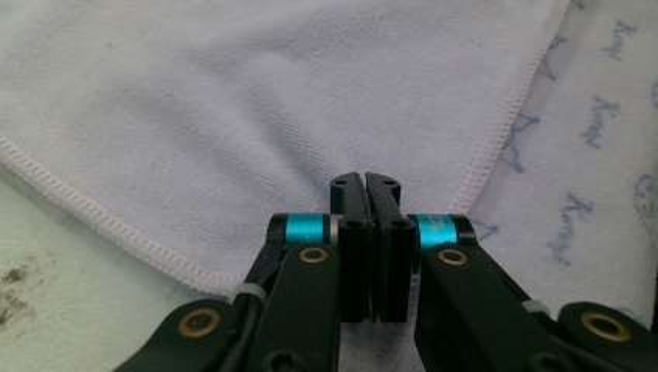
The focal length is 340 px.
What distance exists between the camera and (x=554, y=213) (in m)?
0.125

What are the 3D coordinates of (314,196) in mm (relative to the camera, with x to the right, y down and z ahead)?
(-5, 3, 112)

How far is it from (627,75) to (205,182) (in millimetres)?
185

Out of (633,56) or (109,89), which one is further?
(633,56)

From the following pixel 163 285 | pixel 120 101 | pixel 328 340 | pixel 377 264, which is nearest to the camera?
pixel 328 340

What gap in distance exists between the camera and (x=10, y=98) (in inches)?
5.12

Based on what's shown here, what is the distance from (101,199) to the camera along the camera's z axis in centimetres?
10.7

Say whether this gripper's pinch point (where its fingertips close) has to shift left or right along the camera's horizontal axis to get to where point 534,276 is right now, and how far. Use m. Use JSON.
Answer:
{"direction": "right", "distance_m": 0.055}

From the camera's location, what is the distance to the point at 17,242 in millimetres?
118

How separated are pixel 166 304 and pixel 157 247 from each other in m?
0.018

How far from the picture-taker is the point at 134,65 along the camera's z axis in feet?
0.466

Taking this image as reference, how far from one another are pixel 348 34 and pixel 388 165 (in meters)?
0.076

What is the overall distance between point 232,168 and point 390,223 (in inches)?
2.42

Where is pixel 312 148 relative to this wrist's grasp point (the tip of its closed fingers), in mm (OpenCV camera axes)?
(-15, -21, 6)

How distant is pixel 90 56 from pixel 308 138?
10.8cm

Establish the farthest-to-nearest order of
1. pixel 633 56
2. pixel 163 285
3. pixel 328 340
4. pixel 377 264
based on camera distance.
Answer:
pixel 633 56
pixel 163 285
pixel 377 264
pixel 328 340

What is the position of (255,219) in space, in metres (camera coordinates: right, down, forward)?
(-0.023, 0.010, 0.105)

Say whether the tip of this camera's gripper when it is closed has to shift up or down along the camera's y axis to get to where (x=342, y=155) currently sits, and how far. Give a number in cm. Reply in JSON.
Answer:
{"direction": "up", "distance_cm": 1.8}

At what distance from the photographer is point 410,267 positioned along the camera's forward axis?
0.257 feet

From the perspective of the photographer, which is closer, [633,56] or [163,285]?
[163,285]

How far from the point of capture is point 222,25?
16.1 centimetres

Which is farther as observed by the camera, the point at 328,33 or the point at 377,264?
the point at 328,33

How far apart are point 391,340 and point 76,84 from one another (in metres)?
0.154

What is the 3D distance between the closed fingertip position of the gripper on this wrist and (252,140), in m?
0.045

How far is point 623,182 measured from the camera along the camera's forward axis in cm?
12.8

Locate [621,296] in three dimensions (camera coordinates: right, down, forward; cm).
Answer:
(9.6, 3.6, 11.0)

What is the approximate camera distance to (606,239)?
119 millimetres
